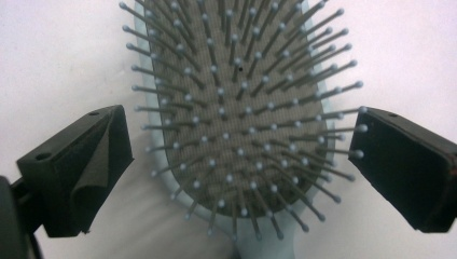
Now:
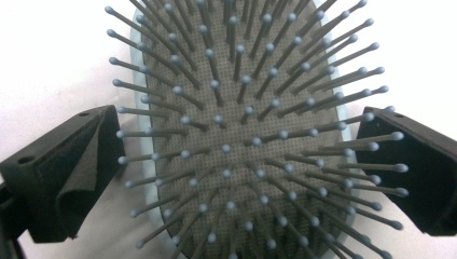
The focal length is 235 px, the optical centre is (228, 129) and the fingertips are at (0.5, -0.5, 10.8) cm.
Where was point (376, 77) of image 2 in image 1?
[352, 70]
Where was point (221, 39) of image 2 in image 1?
[217, 27]
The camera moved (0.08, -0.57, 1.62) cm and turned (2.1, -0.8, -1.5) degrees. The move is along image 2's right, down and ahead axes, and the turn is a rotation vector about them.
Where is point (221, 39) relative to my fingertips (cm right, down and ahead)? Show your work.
In image 1: (217, 27)
Lens distortion: small
Without the rotation = (217, 27) rotated by (-2.1, 0.8, 1.5) degrees = (223, 37)
Disparity in x = 223 − 221 = 2 px, too small to triangulate
Depth ≈ 9.6 cm
Right of the camera = (x − centre x) × depth / focal length = (221 − 228) × 9.6 / 235 = -0.3 cm
Down from the camera = (y − centre y) × depth / focal length = (39 − 129) × 9.6 / 235 = -3.7 cm
Offset = (right, down, depth) − fingertips = (-0.3, -3.7, 9.6) − (0.5, -0.5, 10.8) = (-0.8, -3.2, -1.2) cm
Between the fingers? no
